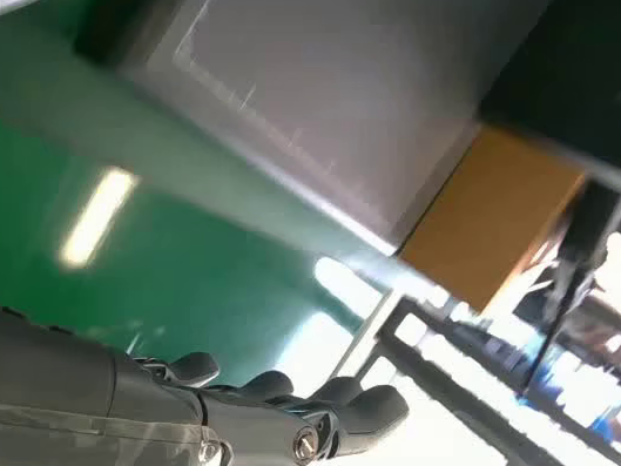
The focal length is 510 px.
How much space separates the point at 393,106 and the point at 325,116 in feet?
0.238

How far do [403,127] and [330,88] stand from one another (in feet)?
0.344

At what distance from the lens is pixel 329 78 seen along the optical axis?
29.4cm

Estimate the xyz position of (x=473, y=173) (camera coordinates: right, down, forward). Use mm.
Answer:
(166, -61, 536)

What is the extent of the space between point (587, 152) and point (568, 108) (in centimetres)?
4.0

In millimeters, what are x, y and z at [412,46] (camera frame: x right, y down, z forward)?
(66, -121, 340)

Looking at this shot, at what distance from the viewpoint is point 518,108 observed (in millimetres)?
449

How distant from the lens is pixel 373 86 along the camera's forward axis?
13.03 inches

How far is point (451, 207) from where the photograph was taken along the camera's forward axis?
546mm

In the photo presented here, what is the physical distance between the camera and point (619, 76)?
420mm

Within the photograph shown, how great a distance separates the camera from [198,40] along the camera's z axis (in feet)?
0.715

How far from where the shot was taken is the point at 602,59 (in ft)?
1.401

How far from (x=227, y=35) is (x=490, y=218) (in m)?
0.380

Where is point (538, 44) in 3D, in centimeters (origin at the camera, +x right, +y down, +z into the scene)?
(19.2, -16.0, 45.0)

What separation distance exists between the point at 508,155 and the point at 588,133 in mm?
101

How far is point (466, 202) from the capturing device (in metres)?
0.539

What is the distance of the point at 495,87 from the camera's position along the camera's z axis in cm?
45.9
